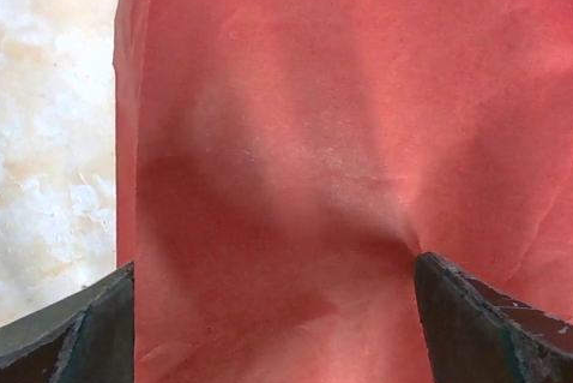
1. How far ahead of your fingertips is the bag located at (356, 95), counting only the way the gripper faces?
2 in.
2. In order to align with the bag located at (356, 95), should the arm translate left or right?
Right.
